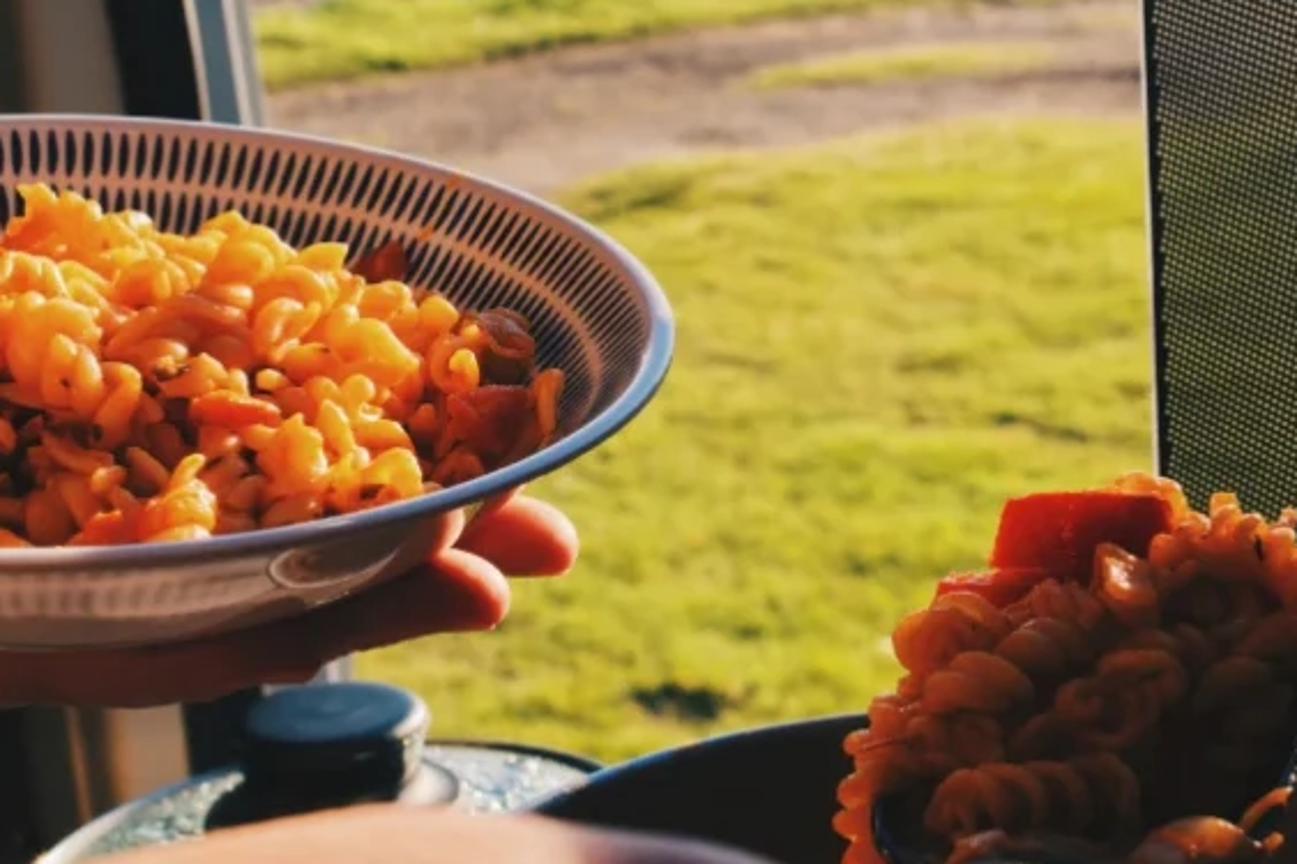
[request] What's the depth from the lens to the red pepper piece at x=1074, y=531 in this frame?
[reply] ~50.7 cm
